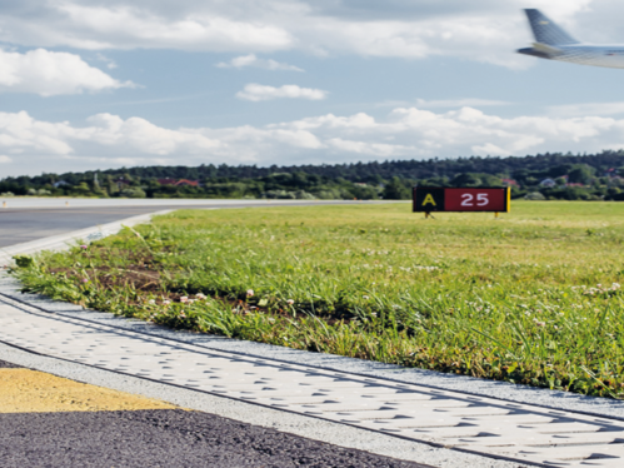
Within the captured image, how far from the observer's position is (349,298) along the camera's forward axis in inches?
299

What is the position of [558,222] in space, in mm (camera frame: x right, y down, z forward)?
(8307, -399, 32493)

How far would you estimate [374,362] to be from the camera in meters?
5.42

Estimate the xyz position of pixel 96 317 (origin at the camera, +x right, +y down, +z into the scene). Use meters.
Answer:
(-1.66, 0.64, 7.33)

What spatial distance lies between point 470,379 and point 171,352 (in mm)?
1869

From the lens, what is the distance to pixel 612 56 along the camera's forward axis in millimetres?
42428

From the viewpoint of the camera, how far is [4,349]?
579cm

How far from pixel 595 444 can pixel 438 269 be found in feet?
25.2

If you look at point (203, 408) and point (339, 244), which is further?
point (339, 244)

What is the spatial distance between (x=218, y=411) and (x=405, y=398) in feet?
2.90

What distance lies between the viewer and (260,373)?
5085 millimetres

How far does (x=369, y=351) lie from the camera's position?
18.4 ft

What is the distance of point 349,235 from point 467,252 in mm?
5449

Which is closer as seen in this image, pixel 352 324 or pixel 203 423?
pixel 203 423

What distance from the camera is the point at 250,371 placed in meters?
5.16

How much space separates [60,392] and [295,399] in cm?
115

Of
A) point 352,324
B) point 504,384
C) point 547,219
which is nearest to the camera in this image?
point 504,384

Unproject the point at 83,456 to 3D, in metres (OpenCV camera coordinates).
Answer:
(-0.84, 0.82, 3.50)

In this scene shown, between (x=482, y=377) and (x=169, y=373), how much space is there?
1.64 m

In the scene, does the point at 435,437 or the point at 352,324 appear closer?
the point at 435,437

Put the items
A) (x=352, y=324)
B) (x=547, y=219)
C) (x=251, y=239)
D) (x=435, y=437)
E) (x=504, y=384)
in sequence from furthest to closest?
(x=547, y=219), (x=251, y=239), (x=352, y=324), (x=504, y=384), (x=435, y=437)

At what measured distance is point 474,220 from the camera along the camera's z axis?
31.5 meters

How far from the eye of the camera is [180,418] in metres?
4.08
